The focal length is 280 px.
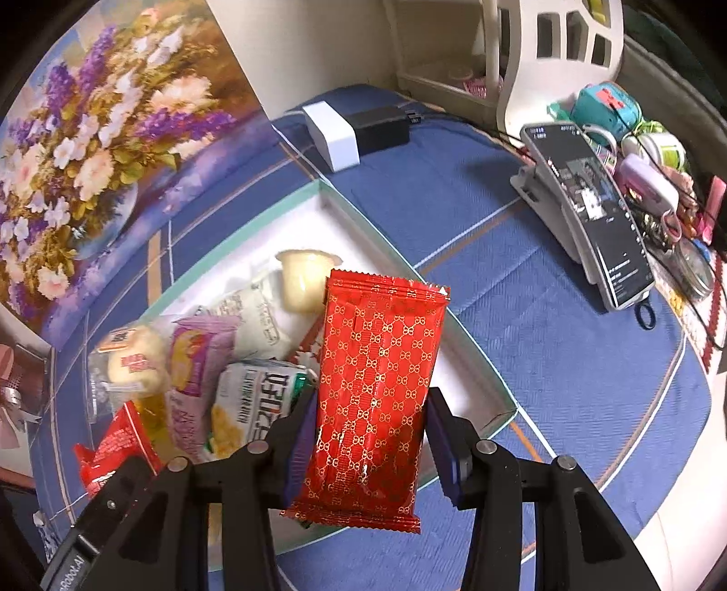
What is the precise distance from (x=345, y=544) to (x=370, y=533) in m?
0.020

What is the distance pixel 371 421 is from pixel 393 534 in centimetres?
9.5

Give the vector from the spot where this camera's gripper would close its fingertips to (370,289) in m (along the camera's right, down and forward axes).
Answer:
(0.000, -0.051, 0.001)

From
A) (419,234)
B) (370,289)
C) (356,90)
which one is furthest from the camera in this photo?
(356,90)

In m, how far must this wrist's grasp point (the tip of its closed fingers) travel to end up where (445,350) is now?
0.066

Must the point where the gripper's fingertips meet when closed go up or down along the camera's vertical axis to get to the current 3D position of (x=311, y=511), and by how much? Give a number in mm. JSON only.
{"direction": "down", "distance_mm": 45}

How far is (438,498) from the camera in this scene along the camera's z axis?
13.9cm

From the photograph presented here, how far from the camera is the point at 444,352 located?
171 mm

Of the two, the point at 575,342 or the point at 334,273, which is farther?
the point at 575,342

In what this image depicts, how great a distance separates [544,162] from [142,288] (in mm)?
440

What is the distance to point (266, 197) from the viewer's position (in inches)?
10.53

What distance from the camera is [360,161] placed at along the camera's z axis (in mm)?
260

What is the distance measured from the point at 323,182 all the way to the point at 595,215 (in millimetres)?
221

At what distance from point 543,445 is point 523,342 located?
0.070 m

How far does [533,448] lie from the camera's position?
0.138 meters

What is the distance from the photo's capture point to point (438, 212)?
0.707 feet

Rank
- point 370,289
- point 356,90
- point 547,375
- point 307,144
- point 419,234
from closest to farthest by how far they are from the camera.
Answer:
point 370,289 → point 547,375 → point 419,234 → point 307,144 → point 356,90

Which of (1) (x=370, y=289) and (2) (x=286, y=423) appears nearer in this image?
(2) (x=286, y=423)

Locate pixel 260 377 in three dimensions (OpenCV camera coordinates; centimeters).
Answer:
(-5.4, 2.9, 13.0)

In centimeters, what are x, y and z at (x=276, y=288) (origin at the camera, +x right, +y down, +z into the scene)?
(-7.3, -2.5, 21.3)

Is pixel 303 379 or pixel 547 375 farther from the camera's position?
pixel 547 375

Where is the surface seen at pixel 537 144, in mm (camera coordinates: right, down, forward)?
(131, -136, 155)

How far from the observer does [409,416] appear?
0.108 m

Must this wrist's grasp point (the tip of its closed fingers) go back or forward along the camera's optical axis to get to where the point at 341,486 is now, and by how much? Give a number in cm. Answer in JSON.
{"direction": "back", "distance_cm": 3.0}

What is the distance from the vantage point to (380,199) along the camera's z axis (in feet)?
0.763

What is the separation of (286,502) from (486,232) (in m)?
0.217

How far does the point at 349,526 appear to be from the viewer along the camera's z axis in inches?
3.66
